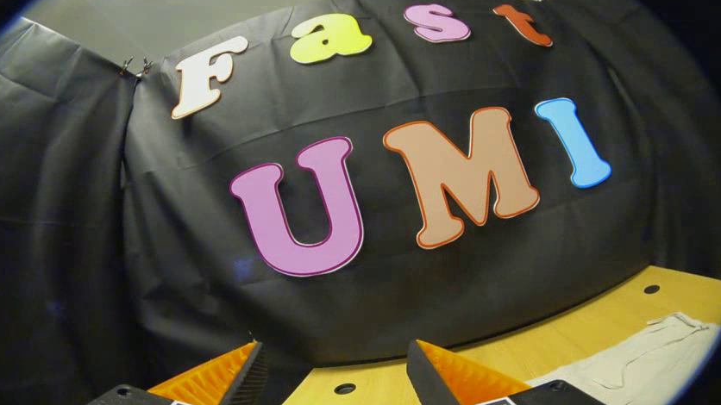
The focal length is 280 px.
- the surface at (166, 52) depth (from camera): 78.0 cm
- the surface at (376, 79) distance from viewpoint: 64.0 cm
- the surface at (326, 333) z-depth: 59.2 cm
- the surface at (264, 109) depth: 63.5 cm
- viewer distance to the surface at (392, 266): 58.8 cm
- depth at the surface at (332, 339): 59.5 cm
